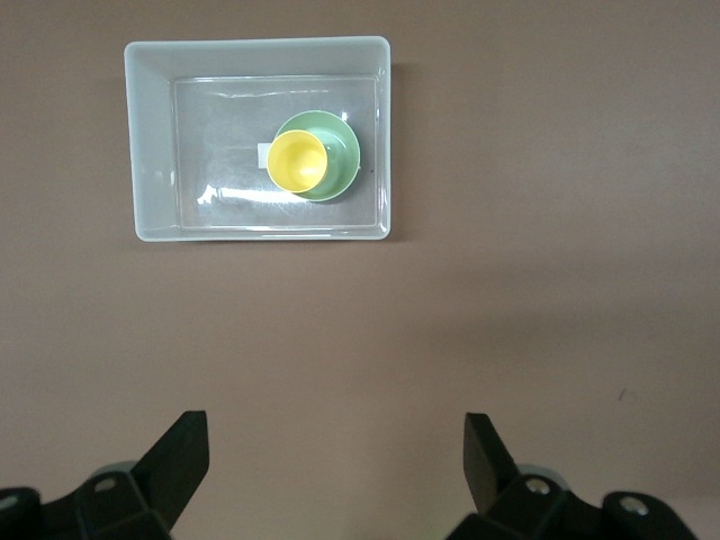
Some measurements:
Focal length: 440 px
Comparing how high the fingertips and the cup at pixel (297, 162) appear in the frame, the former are lower.
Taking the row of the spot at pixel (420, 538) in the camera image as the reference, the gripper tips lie above it.
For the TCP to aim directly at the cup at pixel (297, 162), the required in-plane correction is 75 millimeters to the left and 170 millimeters up.
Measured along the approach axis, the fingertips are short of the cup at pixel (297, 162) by 408 millimeters.
